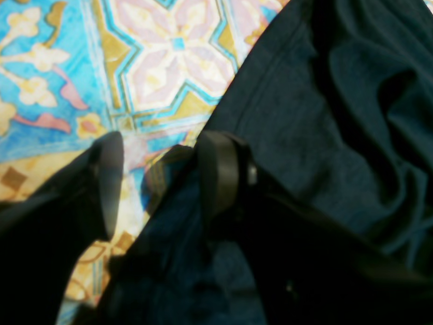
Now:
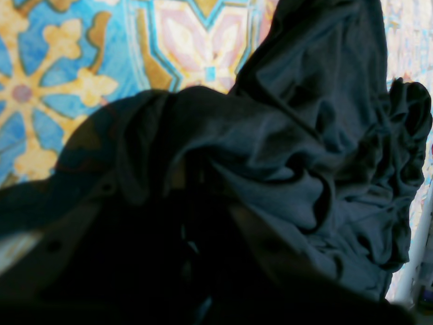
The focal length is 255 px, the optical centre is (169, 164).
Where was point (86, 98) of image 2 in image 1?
[39, 65]
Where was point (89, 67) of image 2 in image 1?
[44, 42]
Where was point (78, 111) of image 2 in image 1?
[33, 74]
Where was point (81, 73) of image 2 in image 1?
[36, 47]
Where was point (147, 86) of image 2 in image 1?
[100, 56]
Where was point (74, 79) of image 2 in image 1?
[28, 51]
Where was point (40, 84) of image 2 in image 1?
[0, 54]
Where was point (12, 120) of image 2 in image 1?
out of view
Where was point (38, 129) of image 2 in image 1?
out of view
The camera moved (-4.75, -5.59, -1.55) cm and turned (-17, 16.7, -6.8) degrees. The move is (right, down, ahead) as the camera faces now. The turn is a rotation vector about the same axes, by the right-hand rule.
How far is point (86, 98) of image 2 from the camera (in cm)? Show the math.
Match in image 1: (39, 65)
Lens distortion: small
Corrected for the turn = (39, 65) rotated by (17, -16.7, 6.8) degrees = (-98, -112)
Parallax in y = -112 - 98 = -210 px
Pixels from centre = -112 - 164 = -276 px
Depth = (focal length * move down - pixels from centre * move ahead) / parallax = (255 * (-5.59) - (-276) * (-1.55)) / (-210) = (-1425.45 - 427.8) / (-210) = -1853.25 / (-210) = 8.8 cm
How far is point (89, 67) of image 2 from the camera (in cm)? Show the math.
Match in image 1: (44, 42)
Lens distortion: small
Corrected for the turn = (44, 42) rotated by (17, -16.7, 6.8) degrees = (-93, -153)
Parallax in y = -153 - 67 = -220 px
Pixels from centre = -153 - 164 = -317 px
Depth = (focal length * move down - pixels from centre * move ahead) / parallax = (255 * (-5.59) - (-317) * (-1.55)) / (-220) = (-1425.45 - 491.35) / (-220) = -1916.8 / (-220) = 8.7 cm
